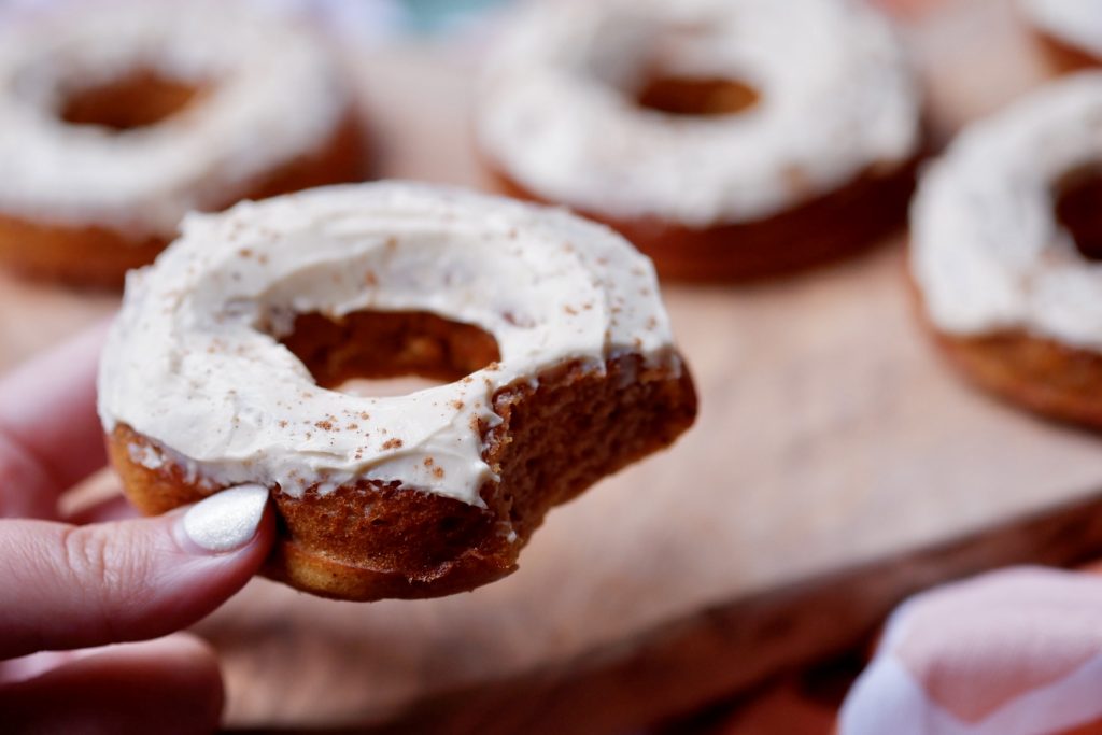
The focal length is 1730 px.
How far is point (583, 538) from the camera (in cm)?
29.4
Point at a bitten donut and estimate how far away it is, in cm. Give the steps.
Location: (391, 315)
Edges: (99, 385), (686, 368)
Size in pixels = √((686 - 99)² + (385 - 368)²) = 587 px
True size ≈ 8.0 cm
Distance = focal length · true size / size in pixels = 1730 · 8.0 / 587 = 23.6 cm
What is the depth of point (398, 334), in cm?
25.3
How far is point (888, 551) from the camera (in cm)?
28.6
